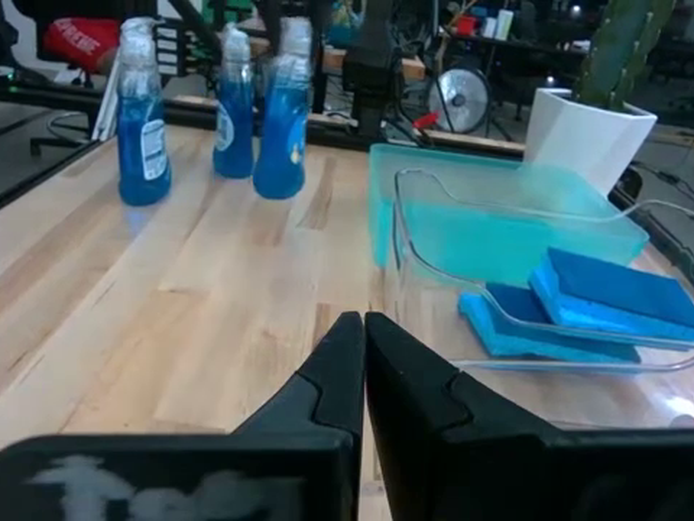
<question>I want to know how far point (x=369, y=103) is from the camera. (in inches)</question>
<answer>28.8 inches</answer>
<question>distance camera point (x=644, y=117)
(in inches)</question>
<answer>22.9 inches</answer>
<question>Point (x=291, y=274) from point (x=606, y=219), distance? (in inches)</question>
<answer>12.7 inches</answer>
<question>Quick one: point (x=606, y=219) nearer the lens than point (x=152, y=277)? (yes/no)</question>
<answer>no</answer>
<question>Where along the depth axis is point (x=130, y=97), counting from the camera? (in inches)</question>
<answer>17.2 inches</answer>
